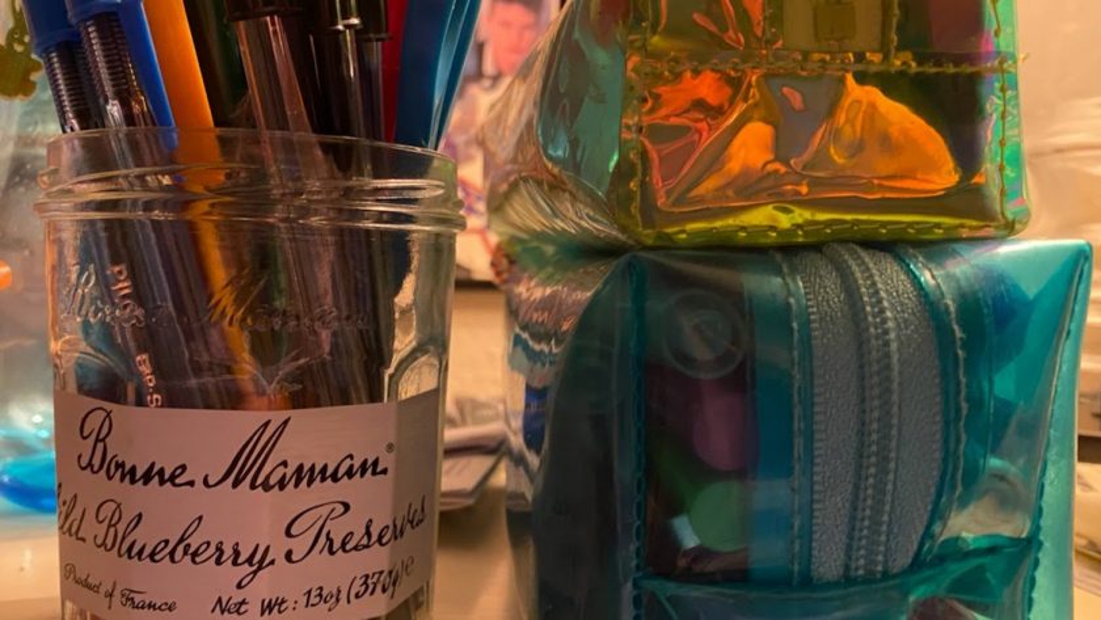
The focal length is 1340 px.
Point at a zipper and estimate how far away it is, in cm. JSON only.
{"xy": [868, 414], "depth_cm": 25.6}
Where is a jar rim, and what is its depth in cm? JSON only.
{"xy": [245, 178], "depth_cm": 24.7}
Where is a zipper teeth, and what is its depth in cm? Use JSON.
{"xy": [873, 409], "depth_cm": 25.6}
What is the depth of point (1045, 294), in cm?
26.8
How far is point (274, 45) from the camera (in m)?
0.24
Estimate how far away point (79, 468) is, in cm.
25.9
